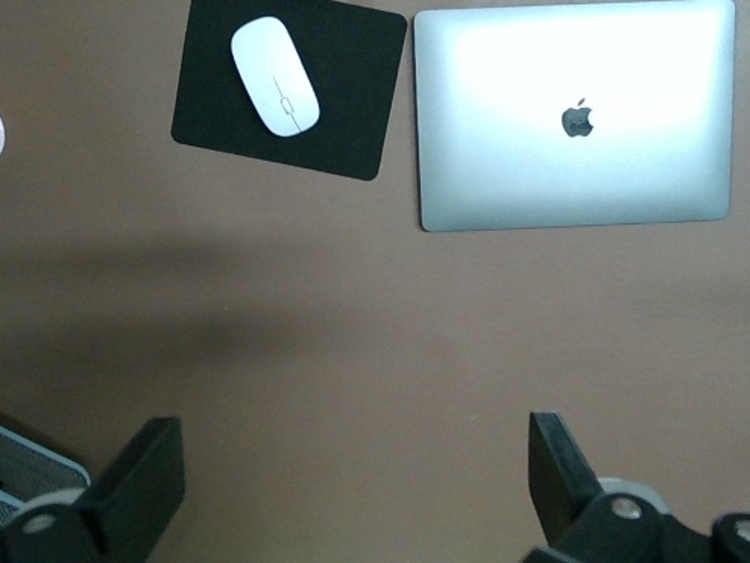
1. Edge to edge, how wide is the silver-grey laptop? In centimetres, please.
20.7
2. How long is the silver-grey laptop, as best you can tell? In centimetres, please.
30.2
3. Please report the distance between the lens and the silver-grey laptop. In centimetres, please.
56.4
